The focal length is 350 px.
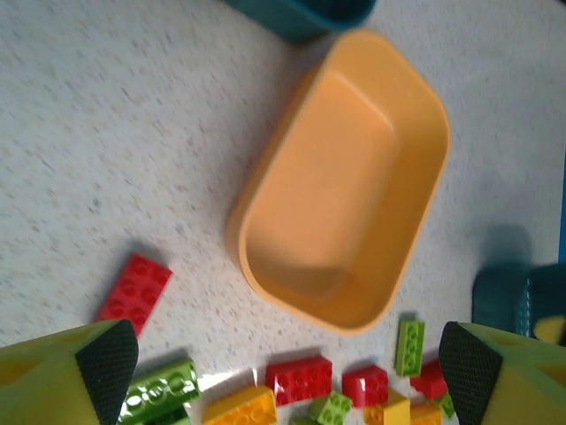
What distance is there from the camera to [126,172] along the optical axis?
26.0 centimetres

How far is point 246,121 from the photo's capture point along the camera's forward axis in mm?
306

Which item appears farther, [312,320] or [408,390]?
[408,390]

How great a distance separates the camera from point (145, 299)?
0.816ft

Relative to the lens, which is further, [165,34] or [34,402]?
[165,34]

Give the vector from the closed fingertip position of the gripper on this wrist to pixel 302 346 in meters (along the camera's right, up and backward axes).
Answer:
(0.018, -0.099, -0.247)

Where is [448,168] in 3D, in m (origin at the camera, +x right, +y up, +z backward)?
(0.215, 0.056, -0.443)

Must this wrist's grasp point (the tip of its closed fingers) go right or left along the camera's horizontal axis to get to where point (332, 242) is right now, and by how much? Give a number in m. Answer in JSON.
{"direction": "right", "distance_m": 0.050}

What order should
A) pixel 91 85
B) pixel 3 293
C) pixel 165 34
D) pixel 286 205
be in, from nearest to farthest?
pixel 3 293 → pixel 91 85 → pixel 165 34 → pixel 286 205

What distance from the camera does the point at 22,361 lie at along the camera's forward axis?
69mm

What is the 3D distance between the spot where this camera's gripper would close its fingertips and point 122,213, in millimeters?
209

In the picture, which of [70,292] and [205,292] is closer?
[70,292]

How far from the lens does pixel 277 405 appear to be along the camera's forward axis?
0.305 meters

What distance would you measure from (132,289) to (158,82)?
15.9 cm

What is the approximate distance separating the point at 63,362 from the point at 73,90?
0.236 m

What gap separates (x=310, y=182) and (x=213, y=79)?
0.422 feet

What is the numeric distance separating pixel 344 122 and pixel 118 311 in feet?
0.876

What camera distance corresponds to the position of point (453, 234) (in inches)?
17.71

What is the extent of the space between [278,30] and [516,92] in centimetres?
41.7

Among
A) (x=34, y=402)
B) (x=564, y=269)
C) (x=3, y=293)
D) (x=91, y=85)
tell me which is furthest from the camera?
(x=564, y=269)

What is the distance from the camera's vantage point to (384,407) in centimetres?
35.7

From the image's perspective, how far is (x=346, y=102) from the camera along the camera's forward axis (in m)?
0.355

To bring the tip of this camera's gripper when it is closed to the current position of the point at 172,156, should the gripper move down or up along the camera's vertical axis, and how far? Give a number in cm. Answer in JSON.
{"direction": "up", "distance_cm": 7.9}

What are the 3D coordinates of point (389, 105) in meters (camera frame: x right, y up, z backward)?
(0.113, 0.113, -0.365)

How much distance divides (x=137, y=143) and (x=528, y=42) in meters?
0.598

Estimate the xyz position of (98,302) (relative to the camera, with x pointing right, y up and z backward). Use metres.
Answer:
(-0.136, -0.067, -0.253)

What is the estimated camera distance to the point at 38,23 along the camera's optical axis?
0.231 metres
